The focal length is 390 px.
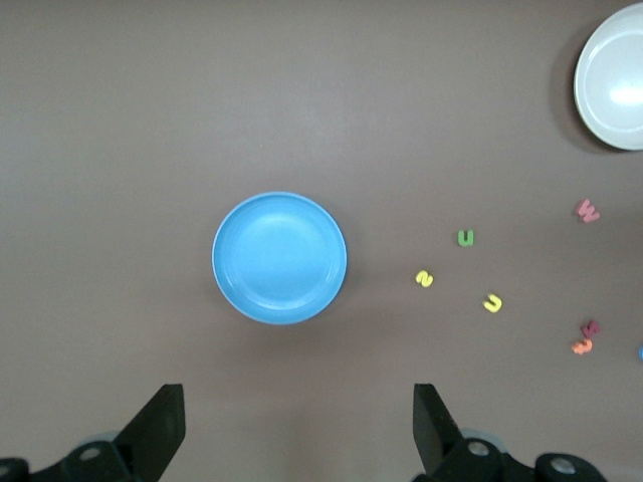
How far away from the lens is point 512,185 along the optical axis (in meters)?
0.592

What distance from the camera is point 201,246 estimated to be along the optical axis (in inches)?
23.42

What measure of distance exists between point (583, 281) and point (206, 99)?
64.7cm

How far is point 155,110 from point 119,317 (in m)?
0.322

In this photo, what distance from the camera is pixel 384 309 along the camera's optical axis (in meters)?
0.617

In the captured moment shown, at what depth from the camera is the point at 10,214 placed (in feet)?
1.902

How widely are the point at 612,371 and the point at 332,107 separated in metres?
0.628

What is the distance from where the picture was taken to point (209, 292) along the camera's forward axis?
60.6 cm

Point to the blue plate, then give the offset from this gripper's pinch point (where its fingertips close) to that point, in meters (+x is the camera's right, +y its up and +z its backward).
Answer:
(279, 258), offset (-0.058, 0.042, -0.429)

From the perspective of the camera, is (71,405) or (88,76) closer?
(88,76)

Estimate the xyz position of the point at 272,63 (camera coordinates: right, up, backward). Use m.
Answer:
(-0.074, 0.261, -0.557)

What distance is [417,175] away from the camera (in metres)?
0.586

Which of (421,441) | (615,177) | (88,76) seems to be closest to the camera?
(421,441)

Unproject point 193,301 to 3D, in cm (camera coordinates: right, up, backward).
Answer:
(-20.5, -8.8, -60.7)

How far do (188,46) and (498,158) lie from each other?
19.01 inches

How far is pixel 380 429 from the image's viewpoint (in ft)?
2.128

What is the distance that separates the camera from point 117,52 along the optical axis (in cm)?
54.9

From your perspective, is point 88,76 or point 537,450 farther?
point 537,450
